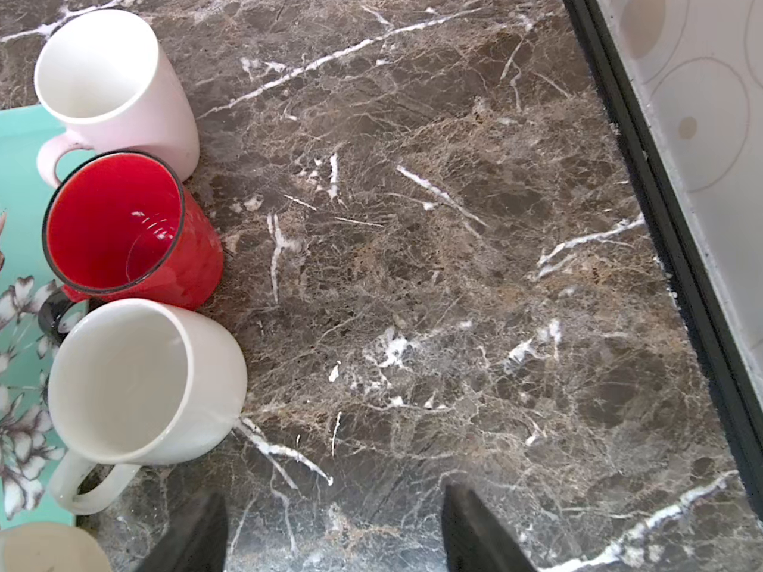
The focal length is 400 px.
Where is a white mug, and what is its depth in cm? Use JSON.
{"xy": [106, 84], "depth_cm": 28.9}
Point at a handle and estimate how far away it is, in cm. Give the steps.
Position in the image: (67, 141)
Edges: (41, 176), (79, 134)
Apparent size = sqrt((79 - 41)**2 + (176 - 134)**2) = 57 px
True size ~ 3.4 cm
Distance from the camera = focal length * true size / apparent size = 400 * 3.4 / 57 = 23.9 cm
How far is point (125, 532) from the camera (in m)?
0.273
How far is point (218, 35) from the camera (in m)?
0.385
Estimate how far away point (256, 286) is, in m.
0.314
